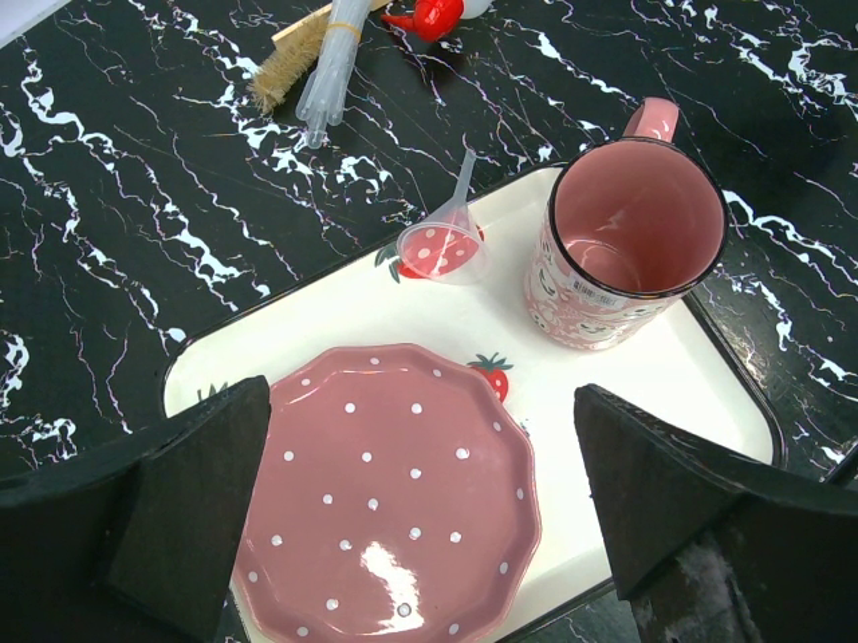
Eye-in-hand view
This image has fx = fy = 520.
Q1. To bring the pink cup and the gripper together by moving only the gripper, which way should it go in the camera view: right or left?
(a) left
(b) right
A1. (b)

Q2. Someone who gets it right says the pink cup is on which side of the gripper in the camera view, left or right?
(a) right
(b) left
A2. (a)

